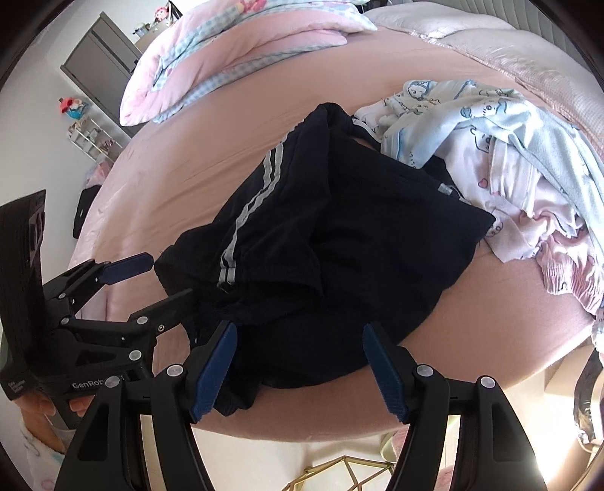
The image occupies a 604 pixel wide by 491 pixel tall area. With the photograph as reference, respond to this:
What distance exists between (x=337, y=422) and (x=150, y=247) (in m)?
0.340

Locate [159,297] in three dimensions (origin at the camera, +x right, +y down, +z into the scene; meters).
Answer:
(-0.176, 0.044, 0.246)

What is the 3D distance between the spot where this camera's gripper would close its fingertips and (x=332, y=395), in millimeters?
56

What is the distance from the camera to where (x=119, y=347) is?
9.9cm

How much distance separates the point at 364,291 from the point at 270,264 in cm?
6.6

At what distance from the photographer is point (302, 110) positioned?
0.304m

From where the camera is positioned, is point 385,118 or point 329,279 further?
point 385,118

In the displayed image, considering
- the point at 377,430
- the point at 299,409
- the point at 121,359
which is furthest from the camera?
the point at 299,409

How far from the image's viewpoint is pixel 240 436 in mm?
145

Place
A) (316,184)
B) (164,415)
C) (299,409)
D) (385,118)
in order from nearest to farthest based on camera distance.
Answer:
(164,415)
(299,409)
(316,184)
(385,118)

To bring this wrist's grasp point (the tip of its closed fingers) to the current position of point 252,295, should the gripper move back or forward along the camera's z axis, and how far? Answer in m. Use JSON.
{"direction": "forward", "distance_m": 0.034}

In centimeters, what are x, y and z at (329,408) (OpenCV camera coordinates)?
(1.8, 9.8, 13.3)

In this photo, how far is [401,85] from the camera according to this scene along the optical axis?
0.256m

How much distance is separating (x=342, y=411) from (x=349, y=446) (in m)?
0.483

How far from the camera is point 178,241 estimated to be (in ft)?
0.708

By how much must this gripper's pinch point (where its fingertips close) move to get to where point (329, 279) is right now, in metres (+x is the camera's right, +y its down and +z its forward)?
(0.017, -0.025, 0.029)

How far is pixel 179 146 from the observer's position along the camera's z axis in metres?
0.459

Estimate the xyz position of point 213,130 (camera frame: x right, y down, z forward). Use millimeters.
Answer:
(-187, -276, 409)

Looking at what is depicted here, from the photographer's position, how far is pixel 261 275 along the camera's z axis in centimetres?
15.9

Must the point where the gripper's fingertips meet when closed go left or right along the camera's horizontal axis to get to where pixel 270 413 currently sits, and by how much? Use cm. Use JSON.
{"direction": "left", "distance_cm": 2.5}

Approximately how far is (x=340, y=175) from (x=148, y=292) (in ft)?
0.891

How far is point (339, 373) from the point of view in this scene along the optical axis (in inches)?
5.31

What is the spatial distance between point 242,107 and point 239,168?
0.816 ft

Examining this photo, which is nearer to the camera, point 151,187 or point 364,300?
point 364,300

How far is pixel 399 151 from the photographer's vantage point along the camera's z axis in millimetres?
164

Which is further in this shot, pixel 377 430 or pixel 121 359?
pixel 377 430

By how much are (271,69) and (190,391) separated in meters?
0.758
